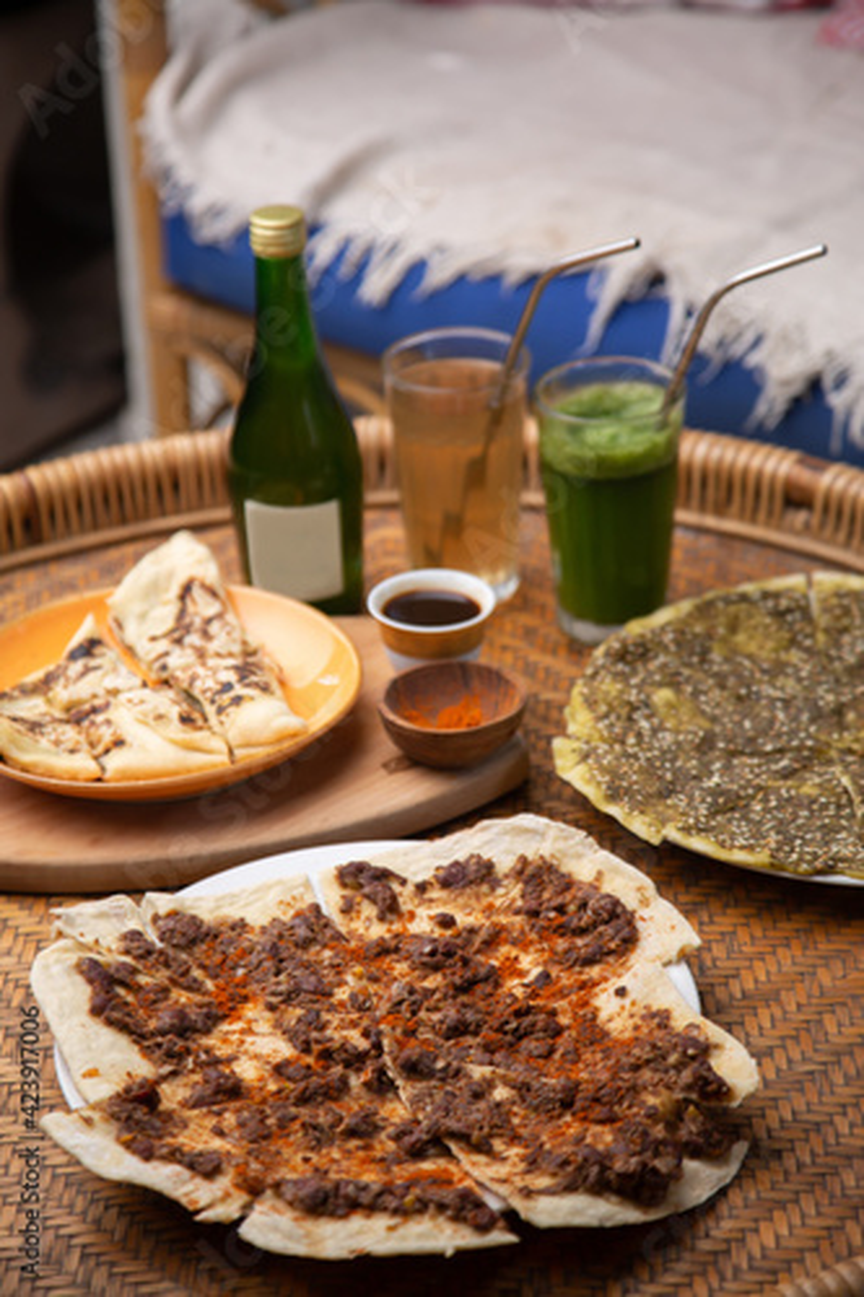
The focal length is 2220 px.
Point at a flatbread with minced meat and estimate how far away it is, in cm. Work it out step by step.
Location: (400, 1049)
Opposite edges: (58, 1044), (753, 1064)
Apparent size = sqrt((753 - 58)^2 + (1064 - 1044)^2) = 695 px
Real size: about 26.1 cm
Depth = focal length * real size / apparent size = 2220 * 26.1 / 695 = 83.4 cm
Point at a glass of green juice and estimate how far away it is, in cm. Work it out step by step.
Location: (608, 488)
Opposite edges: (608, 356), (608, 634)
Apparent size = 634 - 356 = 278 px
Real size: about 13.3 cm
Depth = focal length * real size / apparent size = 2220 * 13.3 / 278 = 106.2 cm
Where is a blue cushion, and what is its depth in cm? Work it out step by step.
Location: (502, 309)
Opposite edges: (164, 242), (860, 455)
Apparent size = sqrt((860 - 164)^2 + (455 - 242)^2) = 728 px
Real size: about 51.3 cm
Depth = focal length * real size / apparent size = 2220 * 51.3 / 728 = 156.4 cm
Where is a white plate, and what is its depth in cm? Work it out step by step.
Location: (310, 870)
Opposite edges: (55, 1046), (683, 963)
Apparent size = sqrt((683 - 55)^2 + (1046 - 963)^2) = 633 px
Real size: about 26.2 cm
Depth = focal length * real size / apparent size = 2220 * 26.2 / 633 = 91.9 cm
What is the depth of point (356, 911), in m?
0.892
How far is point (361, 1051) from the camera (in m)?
0.836
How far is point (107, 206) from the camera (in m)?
2.039
